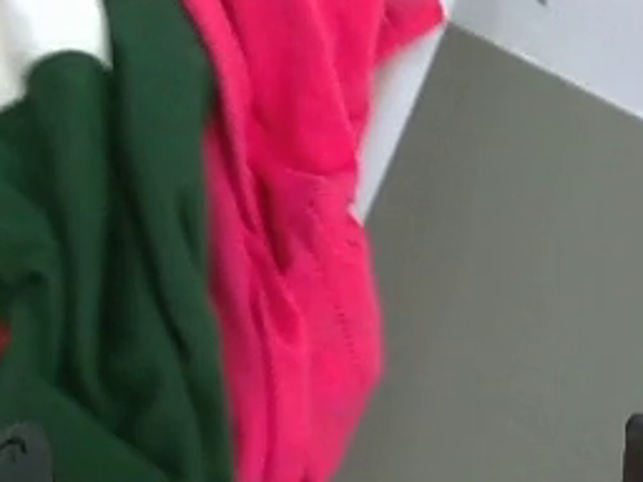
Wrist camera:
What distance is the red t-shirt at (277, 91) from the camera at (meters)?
I'd say 0.293 m.
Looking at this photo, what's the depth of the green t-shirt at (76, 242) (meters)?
I'd estimate 0.238 m.
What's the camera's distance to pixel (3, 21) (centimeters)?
It's 26.4 cm away.
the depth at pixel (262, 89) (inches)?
I'd say 11.5 in.
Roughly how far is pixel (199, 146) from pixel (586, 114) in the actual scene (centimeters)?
Estimated: 34.4 cm.
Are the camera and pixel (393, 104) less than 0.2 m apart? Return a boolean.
False
